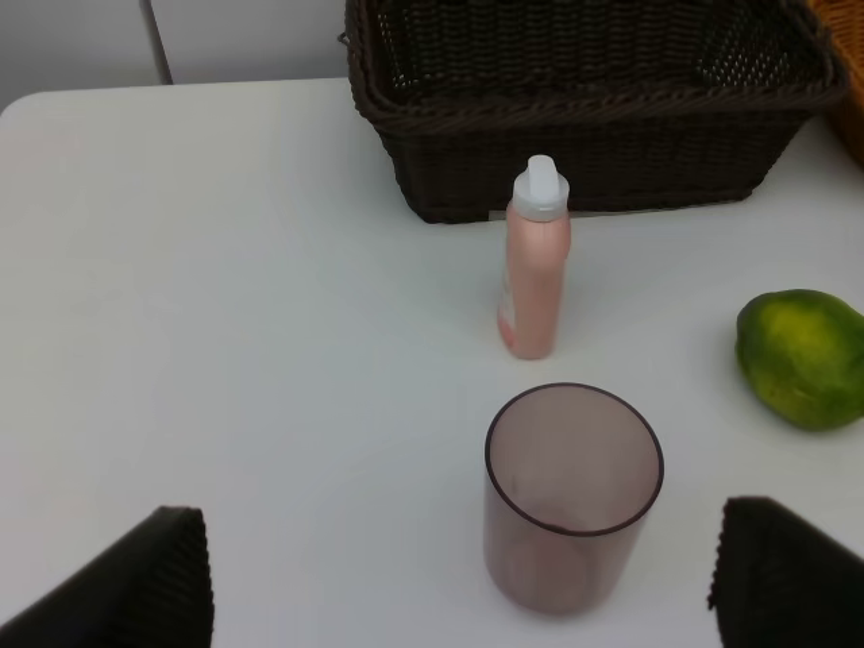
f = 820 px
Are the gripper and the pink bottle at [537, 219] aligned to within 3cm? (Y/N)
N

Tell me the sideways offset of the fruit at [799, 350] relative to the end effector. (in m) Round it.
right: 0.18m

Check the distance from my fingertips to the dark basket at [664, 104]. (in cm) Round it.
around 40cm

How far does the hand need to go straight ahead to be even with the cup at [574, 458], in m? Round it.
around 0.21m

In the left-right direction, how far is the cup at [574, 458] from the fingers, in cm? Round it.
right: 6cm

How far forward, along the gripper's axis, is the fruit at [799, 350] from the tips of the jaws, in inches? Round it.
around 11in

